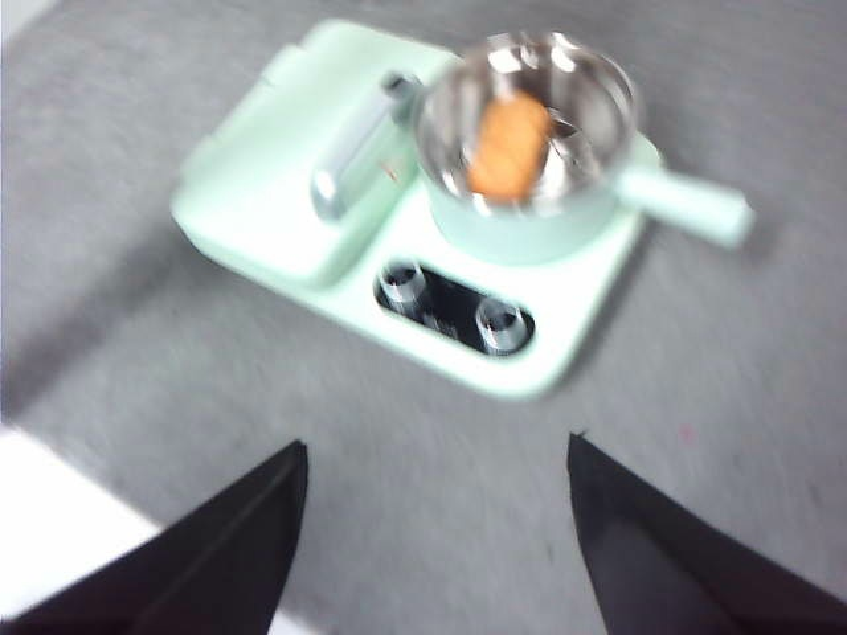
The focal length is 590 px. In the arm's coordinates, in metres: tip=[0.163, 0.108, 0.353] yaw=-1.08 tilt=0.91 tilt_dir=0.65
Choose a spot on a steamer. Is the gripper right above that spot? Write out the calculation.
Steamer: pixel (530, 213)
Where the gripper would land: (527, 601)
Gap right in the image ≈ 0.025 m
Gap up in the image ≈ 0.218 m
Image right, in the arm's axes = (cos(yaw), sin(yaw)) = (cos(-1.08), sin(-1.08)) = (0.471, -0.882)
Image up, in the arm's axes = (-sin(yaw), cos(yaw)) = (0.882, 0.471)
Move = gap right × image right + gap up × image up = 0.025 × (0.471, -0.882) + 0.218 × (0.882, 0.471) = (0.204, 0.081) m
Goal = tip + move = (0.163, 0.108) + (0.204, 0.081) = (0.367, 0.189) m
Distance to move = √(0.204² + 0.081²) = 0.219 m
Lined up (within 0.02 m)? 0.219 ≥ 0.02, so no
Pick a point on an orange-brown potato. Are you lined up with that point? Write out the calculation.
Orange-brown potato: pixel (512, 147)
Where the gripper would land: (527, 601)
Gap right in the image ≈ 0.017 m (measured parallel to the ground, though from here the point appears left of the landing spot)
Gap up in the image ≈ 0.272 m
Image right, in the arm's axes = (cos(yaw), sin(yaw)) = (cos(-1.08), sin(-1.08)) = (0.471, -0.882)
Image up, in the arm's axes = (-sin(yaw), cos(yaw)) = (0.882, 0.471)
Move = gap right × image right + gap up × image up = 0.017 × (0.471, -0.882) + 0.272 × (0.882, 0.471) = (0.248, 0.113) m
Goal = tip + move = (0.163, 0.108) + (0.248, 0.113) = (0.411, 0.221) m
Distance to move = √(0.248² + 0.113²) = 0.273 m
Lined up (within 0.02 m)? 0.273 ≥ 0.02, so no
